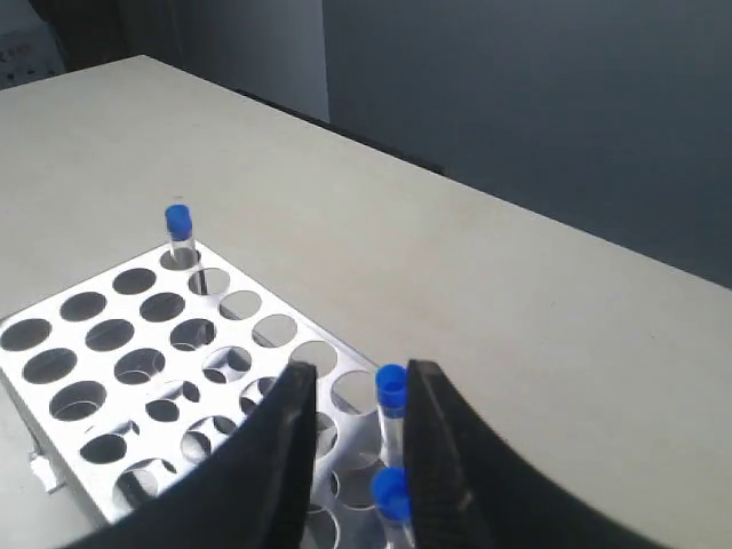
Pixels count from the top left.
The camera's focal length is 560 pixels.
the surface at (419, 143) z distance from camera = 98.6 cm
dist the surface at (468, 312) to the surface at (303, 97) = 90.3 cm
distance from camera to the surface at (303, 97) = 119.0 cm
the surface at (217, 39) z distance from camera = 134.9 cm
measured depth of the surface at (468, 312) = 38.9 cm
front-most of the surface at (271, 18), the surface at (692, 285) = the surface at (692, 285)
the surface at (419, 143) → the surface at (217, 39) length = 65.4 cm
